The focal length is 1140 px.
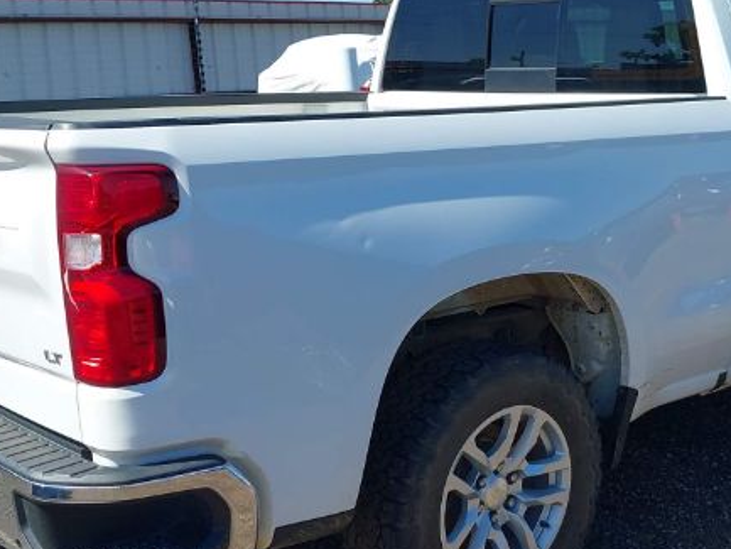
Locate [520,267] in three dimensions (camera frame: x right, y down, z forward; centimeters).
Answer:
(43, -2, 316)

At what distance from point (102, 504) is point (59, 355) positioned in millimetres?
351

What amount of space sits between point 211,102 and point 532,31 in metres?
1.46

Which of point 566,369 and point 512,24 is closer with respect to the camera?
point 566,369

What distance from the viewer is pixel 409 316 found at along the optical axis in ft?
9.64

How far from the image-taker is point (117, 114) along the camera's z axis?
453 centimetres

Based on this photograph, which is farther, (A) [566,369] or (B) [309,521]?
(A) [566,369]

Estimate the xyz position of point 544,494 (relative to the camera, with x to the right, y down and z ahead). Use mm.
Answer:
(540, 662, 3400)

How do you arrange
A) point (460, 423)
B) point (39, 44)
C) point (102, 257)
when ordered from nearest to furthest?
1. point (102, 257)
2. point (460, 423)
3. point (39, 44)

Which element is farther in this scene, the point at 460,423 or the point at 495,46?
the point at 495,46

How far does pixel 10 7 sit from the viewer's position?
16.2 m

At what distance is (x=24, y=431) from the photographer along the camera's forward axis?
2827 millimetres

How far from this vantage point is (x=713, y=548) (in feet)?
12.8

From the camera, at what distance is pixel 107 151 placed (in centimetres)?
250

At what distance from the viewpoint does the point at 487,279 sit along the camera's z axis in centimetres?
310

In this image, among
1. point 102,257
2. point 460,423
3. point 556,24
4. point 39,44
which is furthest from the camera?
point 39,44

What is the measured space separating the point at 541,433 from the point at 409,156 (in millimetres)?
1000

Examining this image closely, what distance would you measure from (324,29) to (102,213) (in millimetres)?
17524

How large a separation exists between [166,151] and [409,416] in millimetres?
1004

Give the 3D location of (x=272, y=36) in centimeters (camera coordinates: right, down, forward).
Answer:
(-149, -389, 1889)

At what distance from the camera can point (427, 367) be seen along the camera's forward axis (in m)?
3.20

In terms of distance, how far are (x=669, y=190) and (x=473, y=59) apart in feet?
5.23

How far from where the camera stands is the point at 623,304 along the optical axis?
3474mm
